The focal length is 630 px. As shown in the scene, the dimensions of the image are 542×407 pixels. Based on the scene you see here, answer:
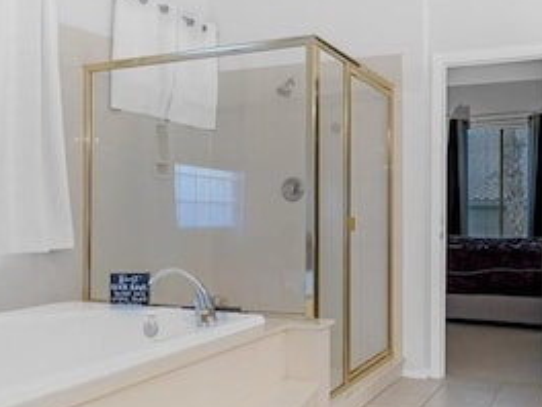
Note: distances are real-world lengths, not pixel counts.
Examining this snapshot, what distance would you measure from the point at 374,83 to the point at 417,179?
0.63 metres

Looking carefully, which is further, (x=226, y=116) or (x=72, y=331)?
(x=226, y=116)

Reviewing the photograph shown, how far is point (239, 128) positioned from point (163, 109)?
1.43 ft

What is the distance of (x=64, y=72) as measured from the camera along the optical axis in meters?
3.34

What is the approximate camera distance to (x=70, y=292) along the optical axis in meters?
3.32

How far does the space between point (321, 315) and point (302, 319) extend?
20 centimetres

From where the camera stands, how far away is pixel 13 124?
2.88 m

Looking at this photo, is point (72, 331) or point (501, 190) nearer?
point (72, 331)

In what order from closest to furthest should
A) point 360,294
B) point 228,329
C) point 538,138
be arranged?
point 228,329 < point 360,294 < point 538,138

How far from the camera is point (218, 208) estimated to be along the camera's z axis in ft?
12.0

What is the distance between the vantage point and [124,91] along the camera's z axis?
3.50m

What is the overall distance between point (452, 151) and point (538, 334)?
2.34m

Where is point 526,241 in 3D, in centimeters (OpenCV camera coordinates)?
(234, 35, 556)

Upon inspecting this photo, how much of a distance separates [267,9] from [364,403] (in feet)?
8.43

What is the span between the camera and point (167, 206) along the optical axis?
145 inches

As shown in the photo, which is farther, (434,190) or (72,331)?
(434,190)

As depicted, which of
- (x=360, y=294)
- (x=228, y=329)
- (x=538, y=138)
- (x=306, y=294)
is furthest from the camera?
(x=538, y=138)

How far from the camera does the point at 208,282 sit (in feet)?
11.7

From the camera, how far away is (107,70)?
11.3 feet

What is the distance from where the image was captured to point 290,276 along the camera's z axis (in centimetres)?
319

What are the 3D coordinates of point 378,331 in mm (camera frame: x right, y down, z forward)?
(648, 762, 3689)

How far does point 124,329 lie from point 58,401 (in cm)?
115

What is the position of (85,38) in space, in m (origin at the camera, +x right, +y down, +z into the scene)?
(-0.96, -0.86, 3.44)
